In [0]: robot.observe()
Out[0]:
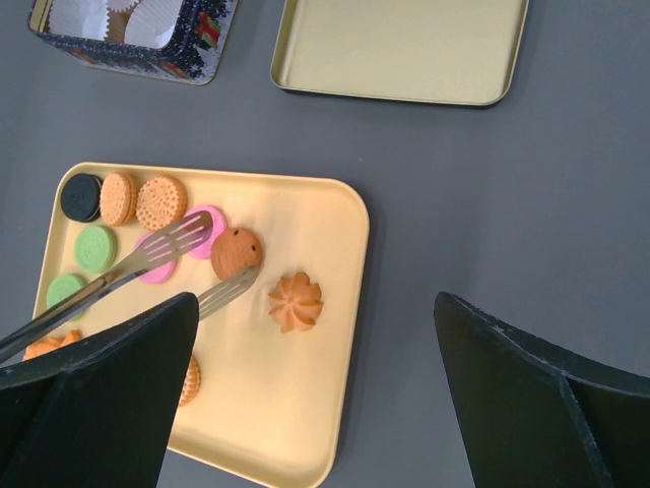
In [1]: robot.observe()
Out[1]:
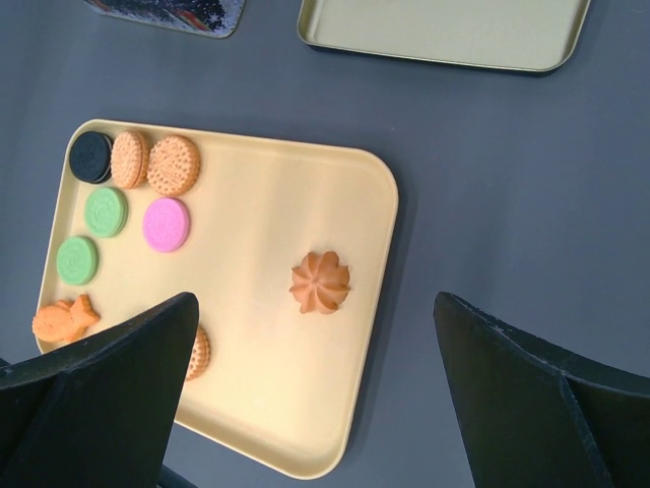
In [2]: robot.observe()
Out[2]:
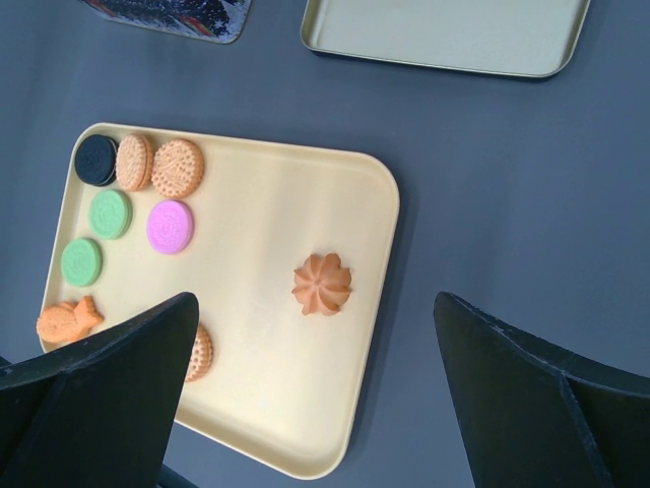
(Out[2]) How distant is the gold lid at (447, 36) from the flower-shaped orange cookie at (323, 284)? Around 18.2 centimeters, point to point.
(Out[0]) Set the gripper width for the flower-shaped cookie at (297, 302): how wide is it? I'd say 3.9 centimeters.
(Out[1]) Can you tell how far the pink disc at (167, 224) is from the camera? Depth: 31.6 centimeters.
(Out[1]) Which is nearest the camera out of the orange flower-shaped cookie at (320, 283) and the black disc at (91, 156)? The orange flower-shaped cookie is nearer the lens.
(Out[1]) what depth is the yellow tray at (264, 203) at Depth: 29.3 centimeters.
